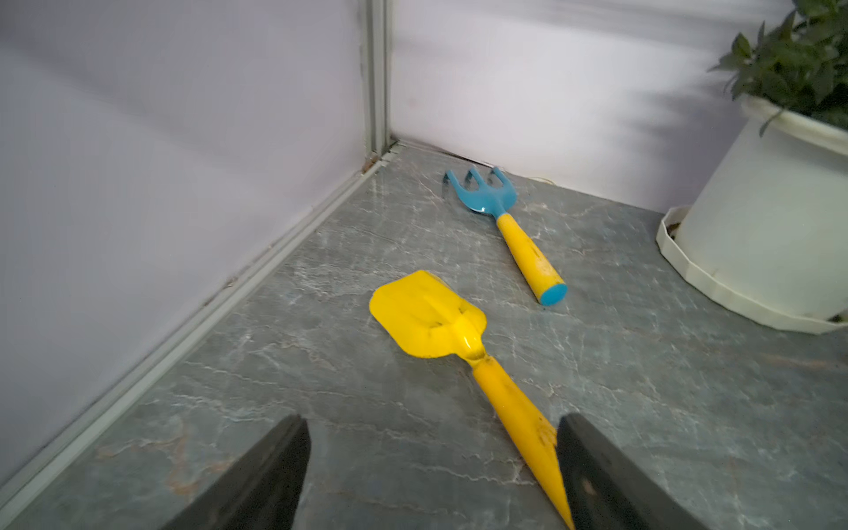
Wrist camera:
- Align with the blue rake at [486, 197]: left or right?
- right
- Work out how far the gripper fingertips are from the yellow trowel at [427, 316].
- roughly 114 mm
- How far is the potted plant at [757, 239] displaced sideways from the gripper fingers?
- right: 268 mm
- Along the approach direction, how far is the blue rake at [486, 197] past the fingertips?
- roughly 262 mm
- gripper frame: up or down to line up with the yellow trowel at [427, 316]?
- down
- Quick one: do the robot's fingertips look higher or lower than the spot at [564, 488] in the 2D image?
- higher
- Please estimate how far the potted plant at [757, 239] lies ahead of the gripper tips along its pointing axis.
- roughly 160 mm
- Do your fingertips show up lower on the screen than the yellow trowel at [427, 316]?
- yes
